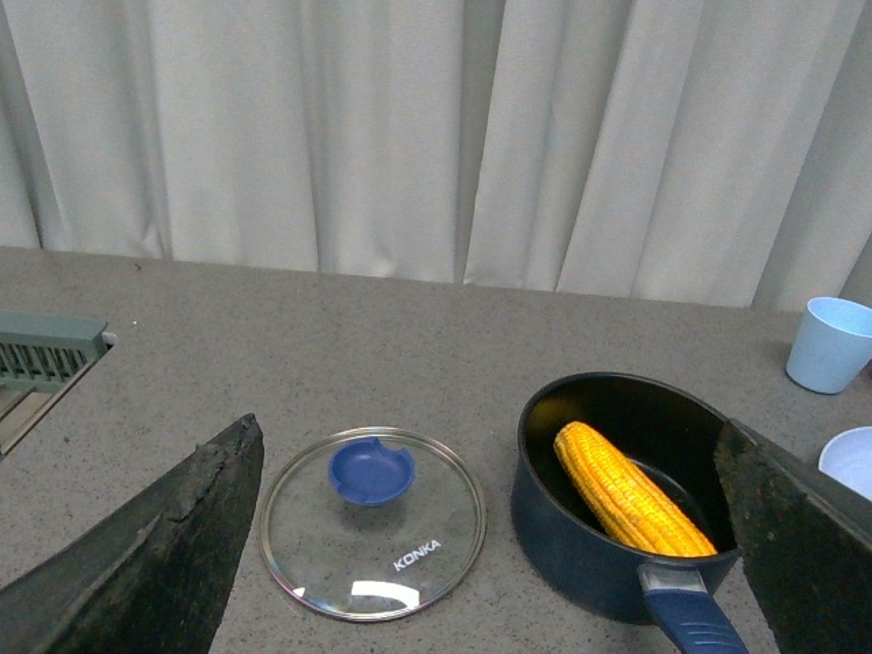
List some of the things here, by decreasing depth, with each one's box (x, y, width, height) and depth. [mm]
- gray-green dish rack: [0, 311, 108, 148], 603 mm
- light blue cup: [786, 297, 86, 97], 547 mm
- white plate: [819, 426, 53, 75], 479 mm
- dark blue pot: [511, 373, 229, 251], 432 mm
- glass pot lid: [260, 426, 225, 195], 406 mm
- yellow corn cob: [555, 422, 162, 135], 363 mm

